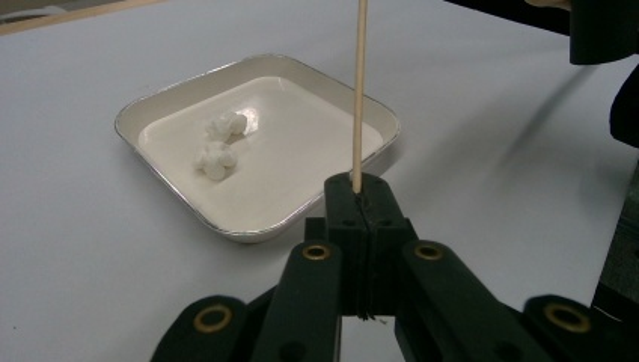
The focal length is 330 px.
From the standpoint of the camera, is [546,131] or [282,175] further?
[546,131]

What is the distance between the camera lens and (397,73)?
315 mm

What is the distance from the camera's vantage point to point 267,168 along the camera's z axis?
0.211 meters

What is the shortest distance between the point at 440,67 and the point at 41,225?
13.42 inches

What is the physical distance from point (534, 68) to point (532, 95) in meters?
0.061

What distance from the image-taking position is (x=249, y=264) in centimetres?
16.5

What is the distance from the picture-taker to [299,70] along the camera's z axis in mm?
278

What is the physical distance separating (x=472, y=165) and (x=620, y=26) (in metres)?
0.102

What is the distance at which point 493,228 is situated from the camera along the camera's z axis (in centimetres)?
19.0

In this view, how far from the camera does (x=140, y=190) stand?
0.195 meters

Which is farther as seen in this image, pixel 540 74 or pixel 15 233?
pixel 540 74

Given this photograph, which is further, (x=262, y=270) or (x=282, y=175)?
(x=282, y=175)

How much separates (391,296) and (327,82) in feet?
0.704

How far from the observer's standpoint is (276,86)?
11.03 inches

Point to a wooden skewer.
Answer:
(359, 91)

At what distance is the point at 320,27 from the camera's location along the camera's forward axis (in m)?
0.381

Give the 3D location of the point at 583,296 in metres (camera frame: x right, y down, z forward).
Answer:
(0.132, 0.058, 0.163)

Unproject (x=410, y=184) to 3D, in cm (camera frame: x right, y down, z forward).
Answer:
(5.9, 0.2, 21.2)
